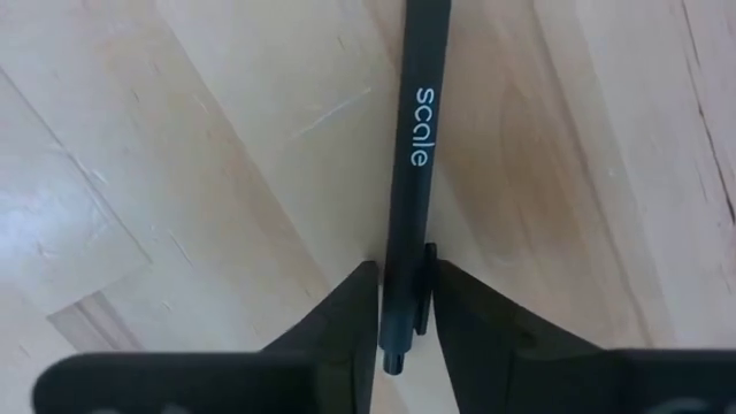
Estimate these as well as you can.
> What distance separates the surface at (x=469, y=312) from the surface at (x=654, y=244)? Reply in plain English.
~7 centimeters
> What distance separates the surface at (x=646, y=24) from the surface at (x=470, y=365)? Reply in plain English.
~9 centimeters
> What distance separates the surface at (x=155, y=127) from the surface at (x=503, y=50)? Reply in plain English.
~9 centimeters
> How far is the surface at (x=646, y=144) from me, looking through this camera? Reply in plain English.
Around 9 centimeters.
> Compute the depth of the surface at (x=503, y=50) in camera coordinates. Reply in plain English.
Approximately 9 centimeters.
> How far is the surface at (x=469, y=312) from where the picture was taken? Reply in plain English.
Looks like 8 centimeters.
